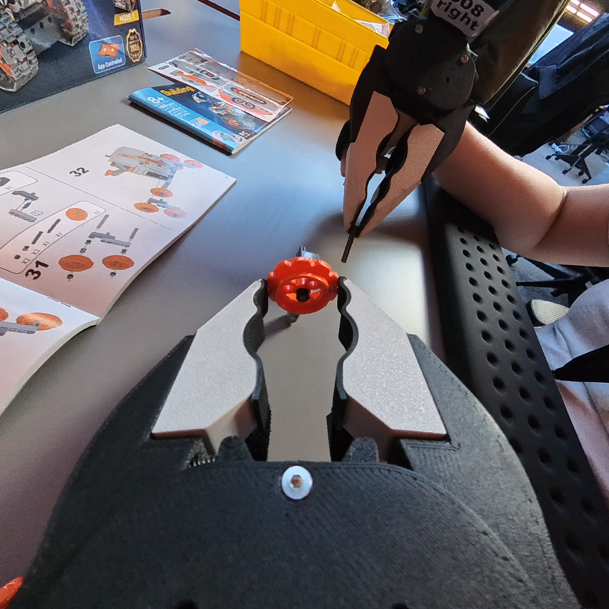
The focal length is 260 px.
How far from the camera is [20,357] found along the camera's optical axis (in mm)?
119

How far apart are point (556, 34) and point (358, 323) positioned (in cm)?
446.6

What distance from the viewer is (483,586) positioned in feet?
0.13

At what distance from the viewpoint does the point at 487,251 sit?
303 millimetres

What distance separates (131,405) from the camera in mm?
69

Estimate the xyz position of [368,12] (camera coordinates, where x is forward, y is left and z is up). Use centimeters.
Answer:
(52.0, -13.0, 59.4)

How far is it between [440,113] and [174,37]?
1.539 feet

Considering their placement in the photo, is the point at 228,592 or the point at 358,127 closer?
the point at 228,592

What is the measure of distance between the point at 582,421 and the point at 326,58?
0.60 metres

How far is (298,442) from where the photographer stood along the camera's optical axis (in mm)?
150

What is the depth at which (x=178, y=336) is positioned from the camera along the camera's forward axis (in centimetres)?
16.1

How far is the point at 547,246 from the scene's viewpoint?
0.35m

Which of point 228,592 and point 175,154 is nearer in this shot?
point 228,592

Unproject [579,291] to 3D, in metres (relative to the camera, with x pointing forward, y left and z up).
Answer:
(1.458, -1.572, 0.077)

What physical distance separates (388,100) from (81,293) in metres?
0.25

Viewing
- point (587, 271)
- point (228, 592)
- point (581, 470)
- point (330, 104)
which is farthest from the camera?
point (587, 271)

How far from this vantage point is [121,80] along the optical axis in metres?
0.30
